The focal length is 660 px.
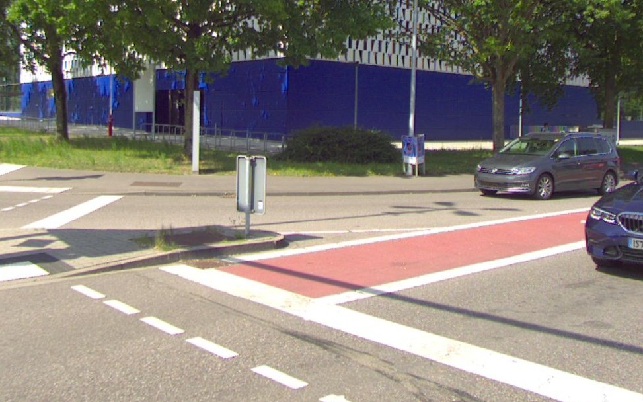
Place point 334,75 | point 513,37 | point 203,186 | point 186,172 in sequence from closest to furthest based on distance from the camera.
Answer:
point 203,186 → point 186,172 → point 513,37 → point 334,75

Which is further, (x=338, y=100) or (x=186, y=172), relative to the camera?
(x=338, y=100)

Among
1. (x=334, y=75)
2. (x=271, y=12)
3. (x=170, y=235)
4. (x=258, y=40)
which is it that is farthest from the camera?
(x=334, y=75)

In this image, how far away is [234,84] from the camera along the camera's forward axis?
40322 millimetres

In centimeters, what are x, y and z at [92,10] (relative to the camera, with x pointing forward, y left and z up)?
(1892, 694, 553)

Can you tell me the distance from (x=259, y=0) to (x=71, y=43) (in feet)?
33.6

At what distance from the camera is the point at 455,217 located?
478 inches

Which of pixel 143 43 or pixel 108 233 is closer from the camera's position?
pixel 108 233

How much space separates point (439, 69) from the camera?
46.9 metres

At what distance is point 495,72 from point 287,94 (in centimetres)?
1388

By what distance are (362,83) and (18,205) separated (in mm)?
31380

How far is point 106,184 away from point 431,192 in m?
8.40

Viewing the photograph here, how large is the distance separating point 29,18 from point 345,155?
12.8 metres

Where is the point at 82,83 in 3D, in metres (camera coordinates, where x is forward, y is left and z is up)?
(55.59, 21.10, 9.88)

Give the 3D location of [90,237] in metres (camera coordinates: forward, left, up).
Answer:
(8.27, 2.98, -0.46)

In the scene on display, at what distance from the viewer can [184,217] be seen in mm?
11115

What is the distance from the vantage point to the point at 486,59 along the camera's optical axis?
2625 centimetres

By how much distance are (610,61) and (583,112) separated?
31.7 meters

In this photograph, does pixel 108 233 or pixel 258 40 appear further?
pixel 258 40

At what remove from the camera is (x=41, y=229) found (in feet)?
28.4

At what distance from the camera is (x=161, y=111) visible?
57129 mm

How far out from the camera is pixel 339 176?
778 inches

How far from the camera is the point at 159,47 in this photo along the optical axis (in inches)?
824
